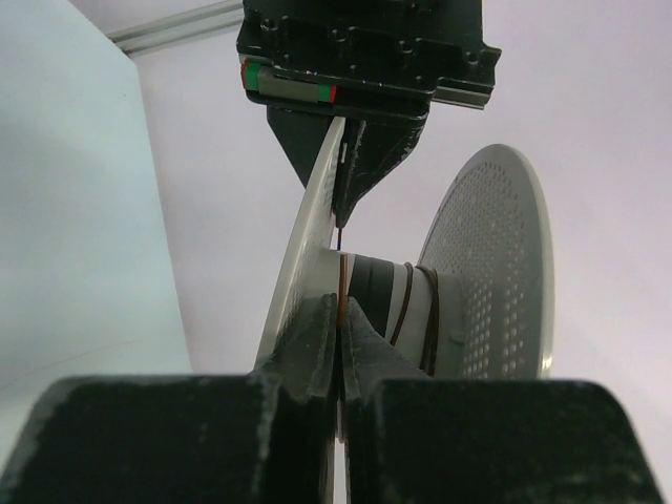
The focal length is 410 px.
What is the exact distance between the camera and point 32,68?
0.414 metres

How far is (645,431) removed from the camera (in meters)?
0.567

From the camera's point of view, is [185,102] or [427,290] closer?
[427,290]

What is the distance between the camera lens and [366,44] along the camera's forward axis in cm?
12.4

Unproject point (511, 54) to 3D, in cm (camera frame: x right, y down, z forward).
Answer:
(25.9, -30.4, 61.5)

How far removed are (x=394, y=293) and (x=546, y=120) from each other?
1.852 feet

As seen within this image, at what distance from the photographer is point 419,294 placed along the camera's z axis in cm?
16.9

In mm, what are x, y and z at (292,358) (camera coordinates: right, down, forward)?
(-10, 22, 86)

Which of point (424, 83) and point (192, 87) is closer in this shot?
point (424, 83)

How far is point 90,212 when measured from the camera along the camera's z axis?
0.452 meters

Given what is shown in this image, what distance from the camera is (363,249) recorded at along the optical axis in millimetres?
612

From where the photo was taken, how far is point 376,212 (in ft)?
2.019

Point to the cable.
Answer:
(342,281)

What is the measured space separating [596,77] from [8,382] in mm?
788

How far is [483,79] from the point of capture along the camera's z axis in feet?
0.416

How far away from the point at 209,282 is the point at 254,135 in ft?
0.773

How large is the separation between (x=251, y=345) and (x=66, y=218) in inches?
11.78

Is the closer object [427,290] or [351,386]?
[351,386]
